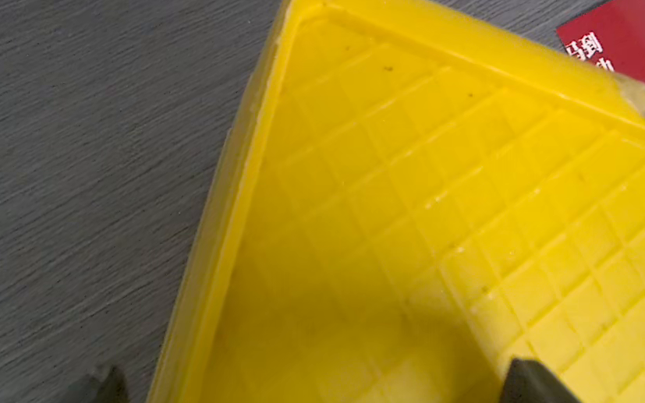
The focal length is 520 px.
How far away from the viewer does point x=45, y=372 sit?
283 millimetres
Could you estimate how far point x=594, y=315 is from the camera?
110 millimetres
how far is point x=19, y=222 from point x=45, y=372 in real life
74 millimetres
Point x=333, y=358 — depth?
96 millimetres
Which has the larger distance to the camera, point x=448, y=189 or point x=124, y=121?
point x=124, y=121
